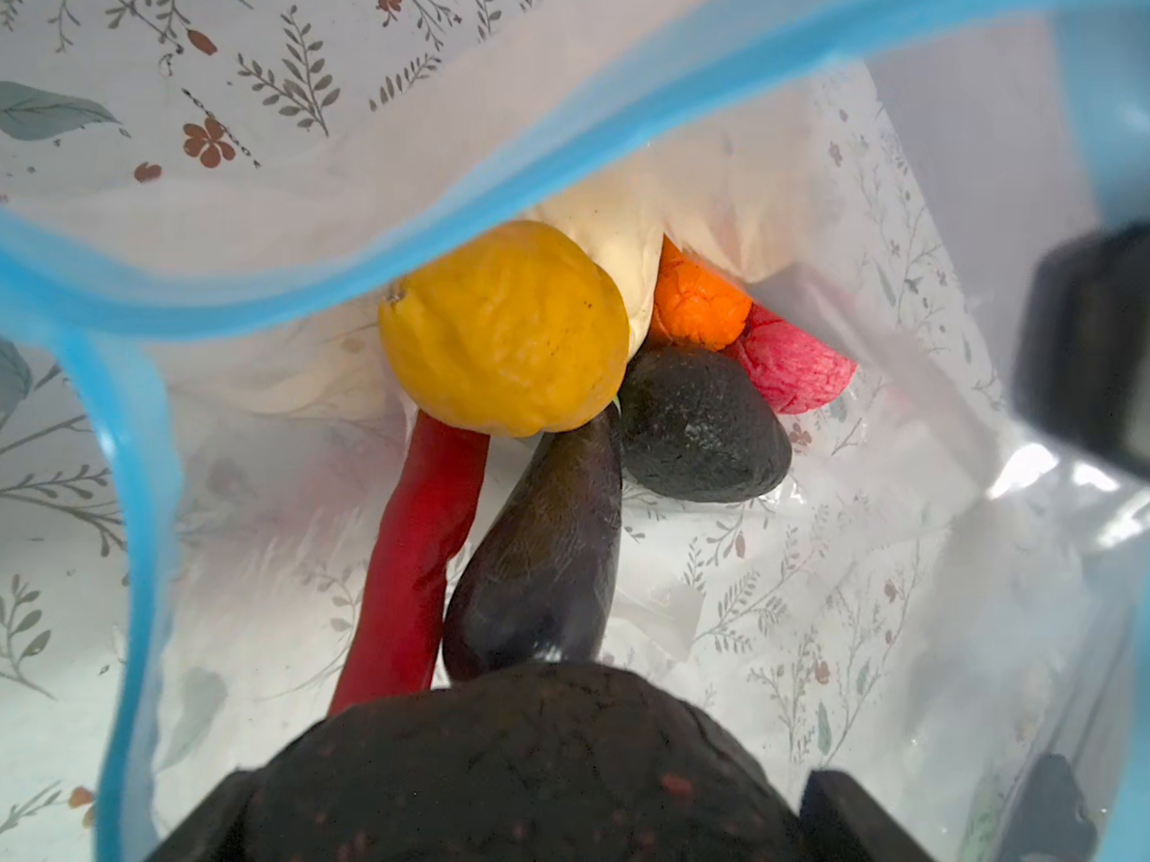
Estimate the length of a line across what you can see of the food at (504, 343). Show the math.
Real size ≈ 7.1 cm
Edges: (411, 395), (615, 284)
Size in the image = sqrt((615 - 411)^2 + (395 - 284)^2) = 232 px
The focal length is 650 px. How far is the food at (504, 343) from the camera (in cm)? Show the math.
Distance from the camera = focal length * real size / size in the image = 650 * 7.1 / 232 = 19.9 cm
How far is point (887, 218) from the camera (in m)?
0.47
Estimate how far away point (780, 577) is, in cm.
33.7
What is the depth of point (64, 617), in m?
0.18
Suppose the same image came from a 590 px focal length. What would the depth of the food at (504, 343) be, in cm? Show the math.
Distance from the camera = focal length * real size / size in the image = 590 * 7.1 / 232 = 18.1 cm
